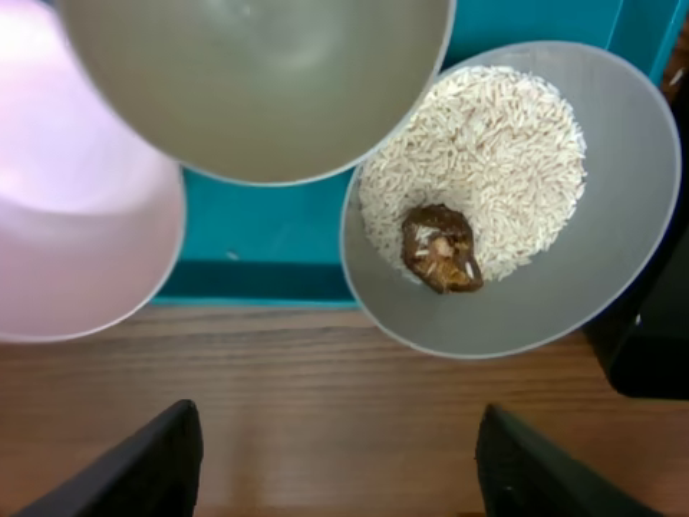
**From where the camera is, is pixel <264, 178> the more distant one compared to pixel <518, 180>? Write 1 for yes and 0 for no.**
0

**How far is pixel <264, 178> from pixel <104, 223>?**
The distance separating pixel <264, 178> and pixel <104, 223> is roughly 123 mm.

**What's the camera depth reading for pixel <325, 299>?**
Measured from the camera, pixel <325, 299> is 212 mm away.

**What's the camera's distance to pixel <104, 223>?**
Pixel <104, 223> lies at roughly 197 mm from the camera.

